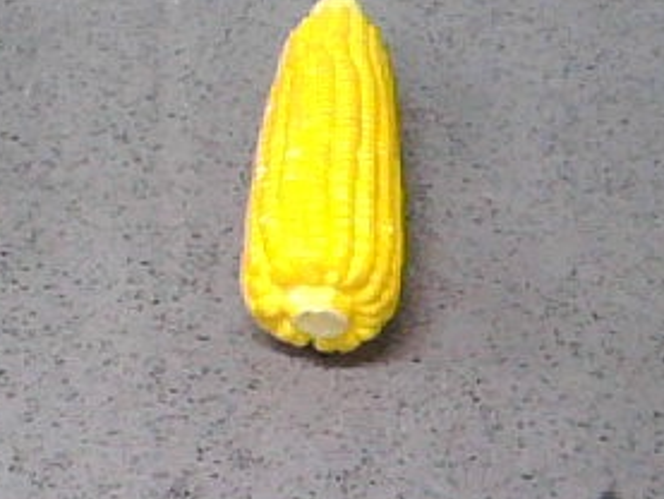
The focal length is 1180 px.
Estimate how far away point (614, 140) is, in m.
0.472
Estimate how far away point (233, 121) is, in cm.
46.8
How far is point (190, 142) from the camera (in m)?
0.457
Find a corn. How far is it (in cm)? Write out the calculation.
Position in the image: (324, 195)
Opposite edges: (255, 172), (401, 172)
Apparent size = 401 - 255 = 146 px
True size ~ 4.8 cm
Distance = focal length * true size / apparent size = 1180 * 4.8 / 146 = 38.8 cm
